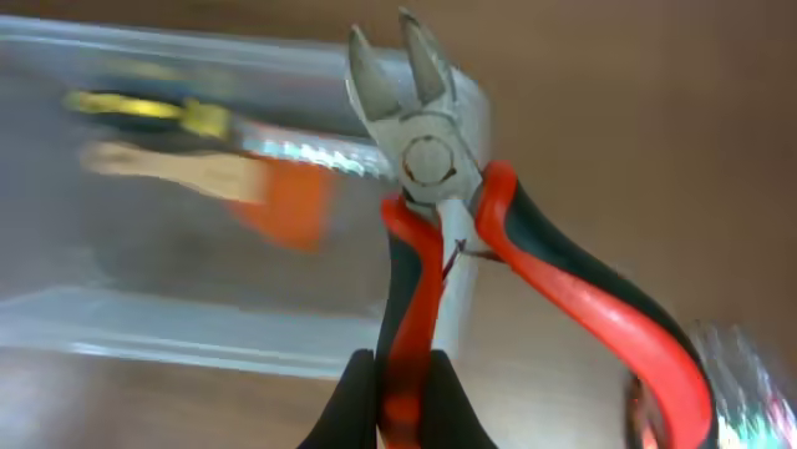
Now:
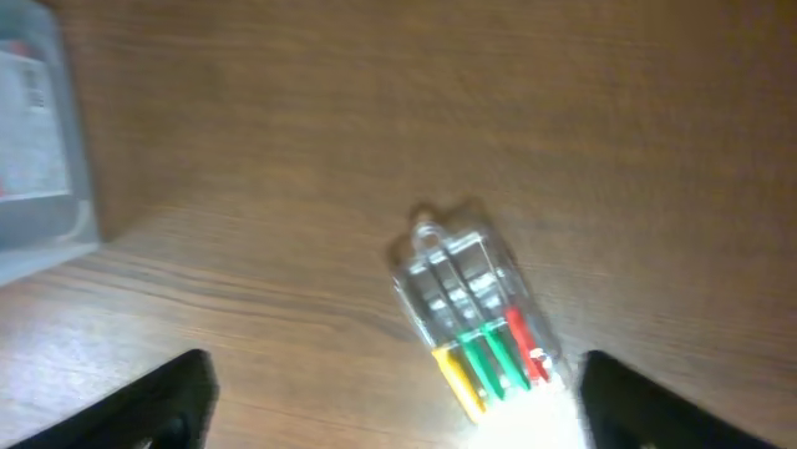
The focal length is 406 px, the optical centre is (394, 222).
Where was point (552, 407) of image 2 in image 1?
out of view
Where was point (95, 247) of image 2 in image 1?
hidden
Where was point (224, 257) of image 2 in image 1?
[537, 360]
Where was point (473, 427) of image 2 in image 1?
out of view
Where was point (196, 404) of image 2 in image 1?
on the gripper
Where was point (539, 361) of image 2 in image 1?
out of view
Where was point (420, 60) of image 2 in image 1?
[710, 227]
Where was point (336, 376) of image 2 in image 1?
out of view
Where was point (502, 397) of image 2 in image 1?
out of view
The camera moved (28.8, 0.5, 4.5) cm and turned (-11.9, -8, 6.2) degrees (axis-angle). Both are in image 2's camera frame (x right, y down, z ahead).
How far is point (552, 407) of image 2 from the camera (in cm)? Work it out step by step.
In image 1: out of view, so can't triangulate
Depth by eye ≈ 26.7 cm
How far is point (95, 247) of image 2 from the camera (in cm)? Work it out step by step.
In image 1: hidden, so can't triangulate
Depth by eye ≈ 29.2 cm
